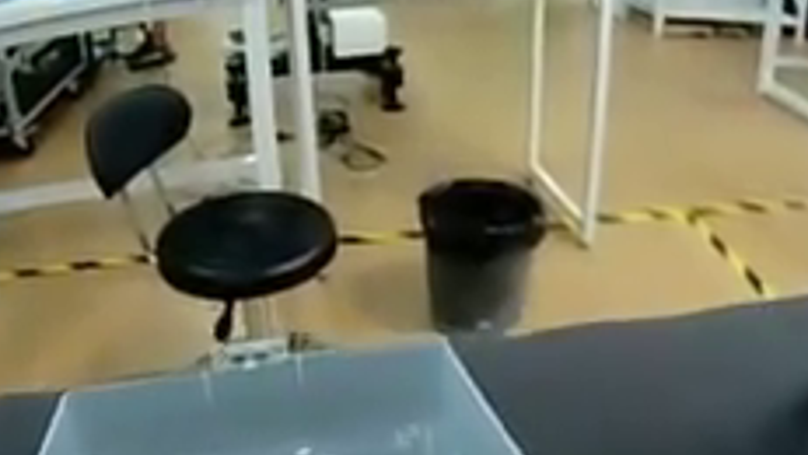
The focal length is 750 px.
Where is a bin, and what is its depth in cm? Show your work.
Location: (494, 288)
Endpoints: (428, 255), (529, 255)
Apparent span = 529 - 428 = 101 px
Physical span ≈ 20.6 cm
Distance = focal length · physical span / apparent span = 750 · 20.6 / 101 = 153.0 cm
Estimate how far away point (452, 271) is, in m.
1.51
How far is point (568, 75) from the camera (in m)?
3.23
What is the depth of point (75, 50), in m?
3.14
